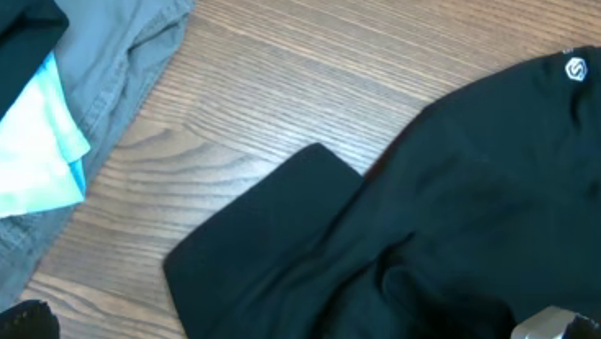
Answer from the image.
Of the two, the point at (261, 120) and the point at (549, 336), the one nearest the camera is the point at (549, 336).
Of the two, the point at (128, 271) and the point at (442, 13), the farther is the point at (442, 13).
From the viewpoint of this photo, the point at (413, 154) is 42.2 centimetres away.
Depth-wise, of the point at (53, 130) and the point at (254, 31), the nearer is the point at (53, 130).
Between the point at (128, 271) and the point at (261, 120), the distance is 14.4 centimetres.
